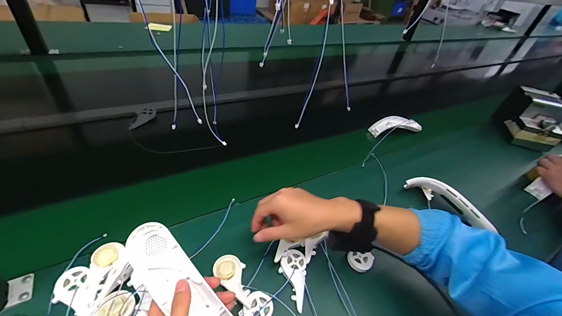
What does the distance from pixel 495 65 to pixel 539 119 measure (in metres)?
1.663

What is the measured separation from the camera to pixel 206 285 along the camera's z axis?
29.9 cm

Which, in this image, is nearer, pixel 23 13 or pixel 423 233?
pixel 423 233

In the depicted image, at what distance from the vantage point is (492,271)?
30.3 centimetres

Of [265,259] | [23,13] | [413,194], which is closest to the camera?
[265,259]

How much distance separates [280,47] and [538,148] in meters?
1.091

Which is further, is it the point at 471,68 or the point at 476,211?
the point at 471,68

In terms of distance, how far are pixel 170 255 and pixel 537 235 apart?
33.17 inches

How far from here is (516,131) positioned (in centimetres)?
85.3

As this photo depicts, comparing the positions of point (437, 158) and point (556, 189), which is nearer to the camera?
point (556, 189)

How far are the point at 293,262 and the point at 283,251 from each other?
0.025 meters

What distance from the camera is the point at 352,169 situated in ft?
2.184

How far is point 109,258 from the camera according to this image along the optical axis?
0.396 meters

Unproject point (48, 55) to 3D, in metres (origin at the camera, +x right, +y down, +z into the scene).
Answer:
(-0.828, -0.365, 0.907)

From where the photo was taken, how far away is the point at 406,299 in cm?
45.8

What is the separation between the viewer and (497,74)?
2156 millimetres

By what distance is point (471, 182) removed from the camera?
0.989 metres

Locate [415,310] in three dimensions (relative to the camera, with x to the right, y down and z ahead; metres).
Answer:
(0.233, 0.266, 0.442)

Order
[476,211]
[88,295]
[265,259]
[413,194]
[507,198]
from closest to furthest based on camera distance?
[88,295]
[265,259]
[476,211]
[413,194]
[507,198]

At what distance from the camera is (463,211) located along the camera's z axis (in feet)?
1.851

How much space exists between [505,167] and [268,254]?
967 millimetres

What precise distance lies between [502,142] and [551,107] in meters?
0.161

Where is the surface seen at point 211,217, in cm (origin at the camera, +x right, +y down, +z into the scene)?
(-13.4, 11.4, 48.9)
